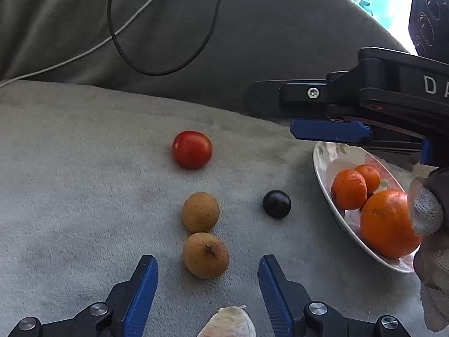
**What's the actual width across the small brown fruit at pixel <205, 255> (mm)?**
27

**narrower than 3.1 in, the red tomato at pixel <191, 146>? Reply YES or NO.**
YES

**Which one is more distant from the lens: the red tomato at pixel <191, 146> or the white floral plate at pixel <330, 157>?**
white floral plate

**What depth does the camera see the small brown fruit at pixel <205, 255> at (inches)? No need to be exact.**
5

